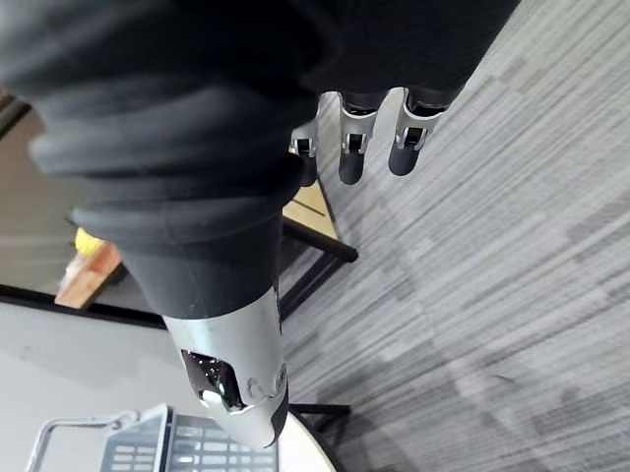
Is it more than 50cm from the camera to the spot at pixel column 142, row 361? Yes
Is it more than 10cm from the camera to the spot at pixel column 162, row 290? No
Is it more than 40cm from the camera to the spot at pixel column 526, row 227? Yes
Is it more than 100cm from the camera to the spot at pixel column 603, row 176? No
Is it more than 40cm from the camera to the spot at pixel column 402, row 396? Yes
